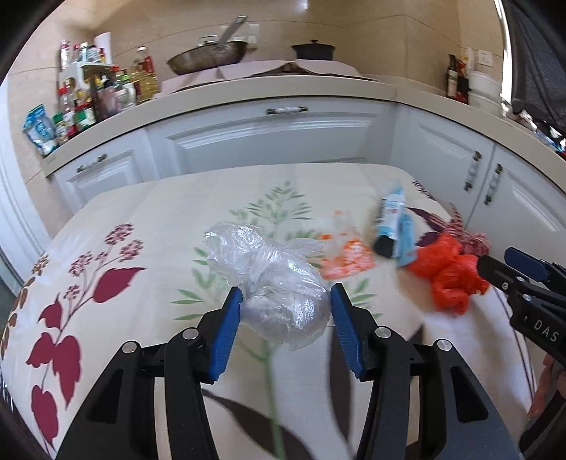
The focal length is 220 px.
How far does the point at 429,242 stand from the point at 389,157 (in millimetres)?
652

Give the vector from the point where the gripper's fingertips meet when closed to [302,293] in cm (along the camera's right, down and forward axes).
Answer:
(0.9, -0.6, -1.8)

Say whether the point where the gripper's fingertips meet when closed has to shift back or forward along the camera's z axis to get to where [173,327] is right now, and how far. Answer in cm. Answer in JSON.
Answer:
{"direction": "forward", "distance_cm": 2.7}

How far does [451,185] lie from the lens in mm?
501

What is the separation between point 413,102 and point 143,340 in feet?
2.74

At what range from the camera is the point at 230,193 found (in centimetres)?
32.6

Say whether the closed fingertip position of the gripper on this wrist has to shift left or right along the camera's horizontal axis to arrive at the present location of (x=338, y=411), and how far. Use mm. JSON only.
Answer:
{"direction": "right", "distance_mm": 35}

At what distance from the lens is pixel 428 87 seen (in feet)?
2.00

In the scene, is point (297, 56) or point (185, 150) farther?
point (297, 56)

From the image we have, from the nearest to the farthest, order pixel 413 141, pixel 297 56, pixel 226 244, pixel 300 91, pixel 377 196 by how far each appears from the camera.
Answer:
pixel 226 244, pixel 377 196, pixel 300 91, pixel 413 141, pixel 297 56

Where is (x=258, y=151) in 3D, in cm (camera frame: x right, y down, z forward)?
(-7.8, -25.0, 59.4)

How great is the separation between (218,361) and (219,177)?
0.36 metres

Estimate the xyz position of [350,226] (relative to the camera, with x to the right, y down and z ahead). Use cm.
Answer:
(7.7, -1.3, 25.2)

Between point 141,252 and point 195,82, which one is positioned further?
point 195,82

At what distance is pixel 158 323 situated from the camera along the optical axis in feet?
0.52

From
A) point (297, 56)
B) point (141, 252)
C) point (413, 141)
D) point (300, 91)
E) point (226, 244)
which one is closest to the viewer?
point (226, 244)

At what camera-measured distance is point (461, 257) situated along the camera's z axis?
0.473 ft

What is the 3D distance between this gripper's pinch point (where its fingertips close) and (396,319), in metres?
0.10

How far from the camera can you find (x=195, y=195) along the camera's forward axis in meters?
0.33

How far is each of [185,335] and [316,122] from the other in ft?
2.16

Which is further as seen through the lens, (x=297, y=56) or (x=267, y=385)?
(x=297, y=56)

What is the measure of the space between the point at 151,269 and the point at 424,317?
0.924 feet

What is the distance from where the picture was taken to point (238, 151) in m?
0.58

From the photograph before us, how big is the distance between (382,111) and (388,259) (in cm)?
65.3

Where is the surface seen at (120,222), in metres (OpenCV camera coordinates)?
(-0.284, -0.027, 0.294)

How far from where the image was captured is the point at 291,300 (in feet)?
0.36

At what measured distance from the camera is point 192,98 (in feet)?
1.41
